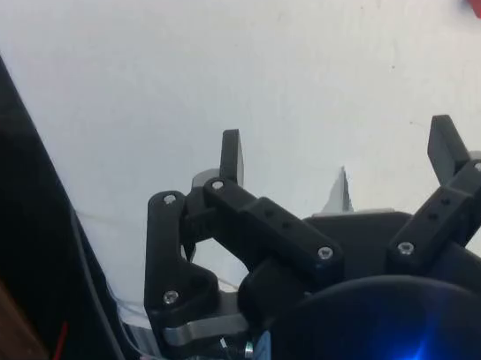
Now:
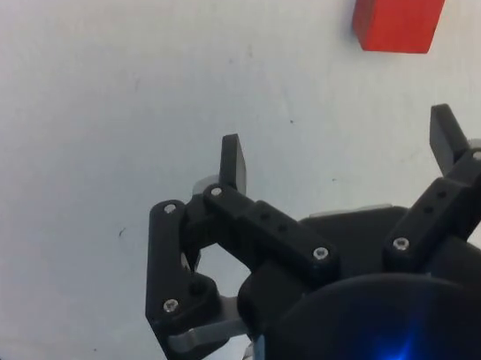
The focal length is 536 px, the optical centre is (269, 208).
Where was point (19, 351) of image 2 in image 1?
[106, 232]
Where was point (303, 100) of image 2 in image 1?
[410, 50]
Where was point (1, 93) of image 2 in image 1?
[170, 4]
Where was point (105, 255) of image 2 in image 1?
[206, 158]
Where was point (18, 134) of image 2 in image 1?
[172, 42]
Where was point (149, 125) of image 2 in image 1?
[280, 52]
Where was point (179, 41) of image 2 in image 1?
out of view
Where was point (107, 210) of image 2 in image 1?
[221, 119]
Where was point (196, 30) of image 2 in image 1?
out of view
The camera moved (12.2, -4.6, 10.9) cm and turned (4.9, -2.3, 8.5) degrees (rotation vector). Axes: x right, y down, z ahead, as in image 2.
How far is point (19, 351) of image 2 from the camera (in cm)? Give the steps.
Same point in image 1: (106, 232)
Lens distortion: small
Without the rotation = (106, 232) rotated by (-4.9, 2.3, -8.5) degrees = (136, 300)
Shift in x = 136 - 19 = 117 px
Pixels from centre = 136 - 269 = -133 px
Depth = (focal length * move right - pixels from centre * move ahead) / shift = (536 * 12.2 - (-133) * 10.9) / 117 = (6539.2 - (-1449.7)) / 117 = 7988.9 / 117 = 68.3 cm
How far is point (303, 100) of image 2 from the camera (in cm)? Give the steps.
Same point in image 1: (410, 50)
Lens distortion: small
Without the rotation = (410, 50) rotated by (-4.9, 2.3, -8.5) degrees = (408, 77)
Shift in x = 408 - 303 = 105 px
Pixels from centre = 408 - 269 = 139 px
Depth = (focal length * move right - pixels from centre * move ahead) / shift = (536 * 12.2 - 139 * 10.9) / 105 = (6539.2 - 1515.1) / 105 = 5024.1 / 105 = 47.8 cm
